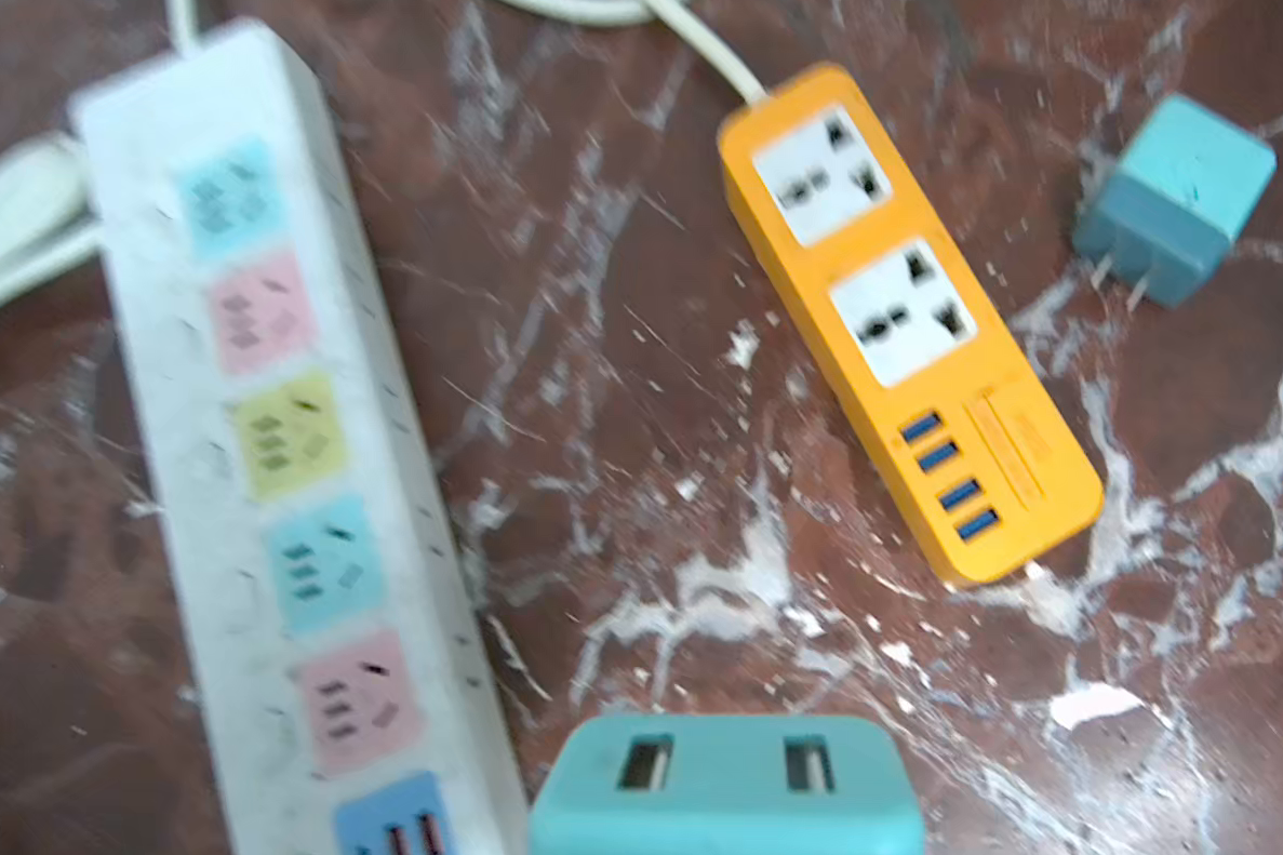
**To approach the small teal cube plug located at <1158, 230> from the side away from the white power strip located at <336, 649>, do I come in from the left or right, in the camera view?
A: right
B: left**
A

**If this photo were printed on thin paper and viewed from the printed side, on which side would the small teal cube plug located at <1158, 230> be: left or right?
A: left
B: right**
B

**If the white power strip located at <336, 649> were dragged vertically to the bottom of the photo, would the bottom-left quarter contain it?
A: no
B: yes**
B

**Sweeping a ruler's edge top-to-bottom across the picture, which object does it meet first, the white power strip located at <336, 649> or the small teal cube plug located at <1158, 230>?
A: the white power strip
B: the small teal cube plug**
B

